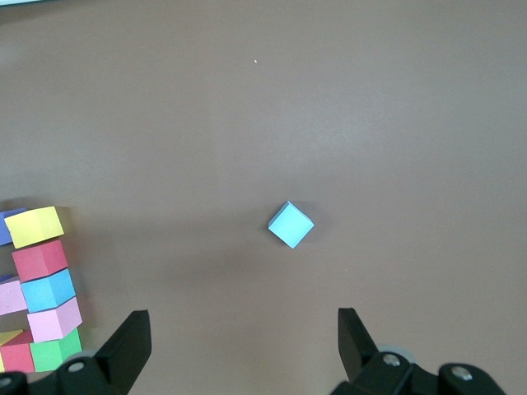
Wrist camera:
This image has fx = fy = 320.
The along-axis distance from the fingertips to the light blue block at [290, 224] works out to 417 millimetres.
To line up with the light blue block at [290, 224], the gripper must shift right.
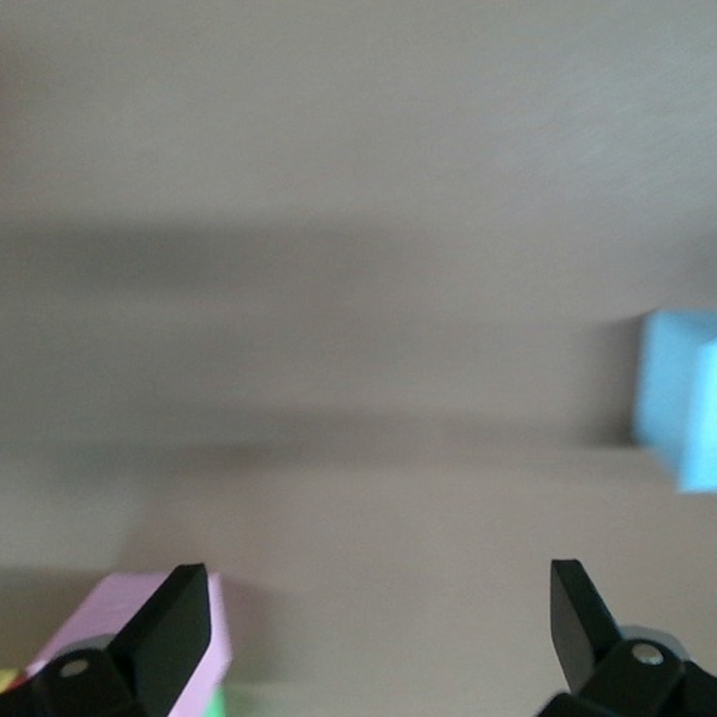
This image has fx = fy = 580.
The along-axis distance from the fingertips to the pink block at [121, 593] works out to 125 millimetres.
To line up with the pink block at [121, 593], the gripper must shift left.
